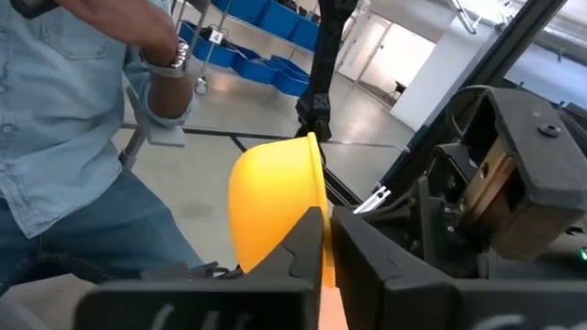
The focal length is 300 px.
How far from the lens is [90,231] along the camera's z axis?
454mm

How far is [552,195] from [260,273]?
0.084 m

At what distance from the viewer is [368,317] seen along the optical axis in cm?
6.6

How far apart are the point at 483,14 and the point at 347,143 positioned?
2.967m

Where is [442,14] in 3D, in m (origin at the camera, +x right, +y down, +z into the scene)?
(2.262, -2.288, 4.565)

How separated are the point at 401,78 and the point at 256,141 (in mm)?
3338

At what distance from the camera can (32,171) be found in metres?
0.402

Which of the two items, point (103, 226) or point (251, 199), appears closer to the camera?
point (251, 199)

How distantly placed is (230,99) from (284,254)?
335.4 centimetres

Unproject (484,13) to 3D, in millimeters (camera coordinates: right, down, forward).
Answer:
(2789, -2216, 4387)

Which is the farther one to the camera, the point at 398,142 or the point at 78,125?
the point at 398,142

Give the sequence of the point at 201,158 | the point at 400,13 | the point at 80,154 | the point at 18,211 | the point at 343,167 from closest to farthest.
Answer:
the point at 18,211, the point at 80,154, the point at 201,158, the point at 343,167, the point at 400,13

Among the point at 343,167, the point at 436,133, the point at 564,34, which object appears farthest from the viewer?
the point at 564,34

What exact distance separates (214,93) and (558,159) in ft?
10.828

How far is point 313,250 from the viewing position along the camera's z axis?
0.232 feet

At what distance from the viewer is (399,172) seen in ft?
1.794

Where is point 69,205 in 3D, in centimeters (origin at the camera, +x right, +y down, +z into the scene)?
(-32.3, 5.9, 43.3)

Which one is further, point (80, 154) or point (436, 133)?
point (436, 133)

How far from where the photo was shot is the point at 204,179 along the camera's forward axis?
188.5 cm

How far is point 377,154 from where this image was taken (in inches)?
152.11

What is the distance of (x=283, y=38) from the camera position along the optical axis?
3148mm

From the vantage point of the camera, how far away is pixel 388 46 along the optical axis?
196.50 inches

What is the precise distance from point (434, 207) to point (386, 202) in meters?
0.451
